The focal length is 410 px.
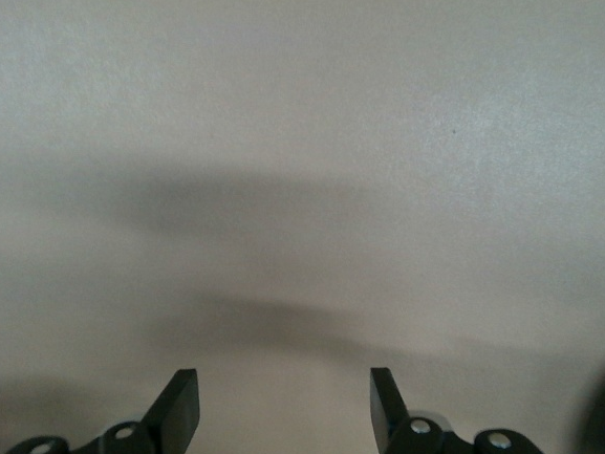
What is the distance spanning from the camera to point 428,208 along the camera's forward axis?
21.4 centimetres

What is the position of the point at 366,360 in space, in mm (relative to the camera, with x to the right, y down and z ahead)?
(36, 76, 229)

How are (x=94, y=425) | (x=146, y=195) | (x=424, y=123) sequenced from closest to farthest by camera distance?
(x=424, y=123) < (x=146, y=195) < (x=94, y=425)

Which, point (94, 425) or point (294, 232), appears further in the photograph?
point (94, 425)

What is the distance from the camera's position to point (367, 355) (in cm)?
22.8

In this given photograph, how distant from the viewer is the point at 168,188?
229 millimetres

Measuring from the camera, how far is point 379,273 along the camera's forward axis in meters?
0.221

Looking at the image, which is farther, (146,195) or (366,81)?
(146,195)

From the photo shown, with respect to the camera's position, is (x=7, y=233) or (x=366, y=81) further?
(x=7, y=233)

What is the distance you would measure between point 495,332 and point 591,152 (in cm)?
10.5

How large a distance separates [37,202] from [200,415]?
160mm

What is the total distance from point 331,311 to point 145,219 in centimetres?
11.8

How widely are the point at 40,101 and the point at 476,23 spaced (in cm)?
23.7

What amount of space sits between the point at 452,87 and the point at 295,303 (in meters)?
0.141

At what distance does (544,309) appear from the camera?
21.3 cm

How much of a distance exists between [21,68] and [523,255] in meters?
0.293

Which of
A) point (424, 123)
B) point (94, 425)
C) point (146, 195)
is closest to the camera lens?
point (424, 123)

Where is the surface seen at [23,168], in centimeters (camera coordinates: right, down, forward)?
(-16.2, -3.4, 23.7)

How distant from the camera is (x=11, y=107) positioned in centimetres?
23.3

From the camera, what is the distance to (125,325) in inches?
9.58

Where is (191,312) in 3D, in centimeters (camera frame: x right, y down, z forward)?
(-6.5, 5.0, 23.7)

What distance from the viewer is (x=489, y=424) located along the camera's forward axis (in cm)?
22.5

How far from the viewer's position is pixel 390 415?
117mm
